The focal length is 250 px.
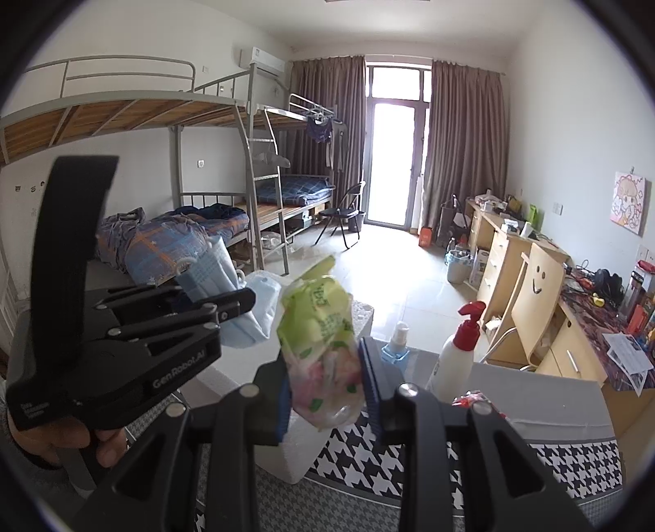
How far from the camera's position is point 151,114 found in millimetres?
1166

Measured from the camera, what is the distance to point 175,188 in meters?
2.100

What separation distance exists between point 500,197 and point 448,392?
3.602 m

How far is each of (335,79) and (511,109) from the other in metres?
2.613

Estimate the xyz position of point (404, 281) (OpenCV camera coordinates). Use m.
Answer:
(0.719, 0.028, 2.303)

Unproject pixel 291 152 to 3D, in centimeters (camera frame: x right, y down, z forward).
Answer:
(-58.5, -203.5, 364.3)

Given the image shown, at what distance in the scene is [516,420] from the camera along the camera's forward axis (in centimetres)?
27.0

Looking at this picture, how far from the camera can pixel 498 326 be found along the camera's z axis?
4.158ft

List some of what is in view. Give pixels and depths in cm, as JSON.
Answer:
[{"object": "small blue spray bottle", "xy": [396, 348], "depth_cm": 30.9}, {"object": "green tissue pack", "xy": [324, 340], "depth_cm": 10.1}, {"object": "houndstooth cloth", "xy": [372, 465], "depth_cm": 24.4}, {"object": "white pump bottle", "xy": [455, 360], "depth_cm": 23.7}]

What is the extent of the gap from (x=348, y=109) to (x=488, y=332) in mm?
3357

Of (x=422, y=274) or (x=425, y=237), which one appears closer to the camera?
(x=422, y=274)

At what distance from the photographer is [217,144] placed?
96.38 inches

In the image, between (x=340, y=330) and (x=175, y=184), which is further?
(x=175, y=184)

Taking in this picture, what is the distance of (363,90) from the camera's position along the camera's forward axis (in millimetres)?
2862

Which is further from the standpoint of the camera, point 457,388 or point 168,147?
point 168,147

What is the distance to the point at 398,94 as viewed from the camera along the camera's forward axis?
2.866 m

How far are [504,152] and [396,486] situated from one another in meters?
3.821

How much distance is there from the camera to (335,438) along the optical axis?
0.282 meters
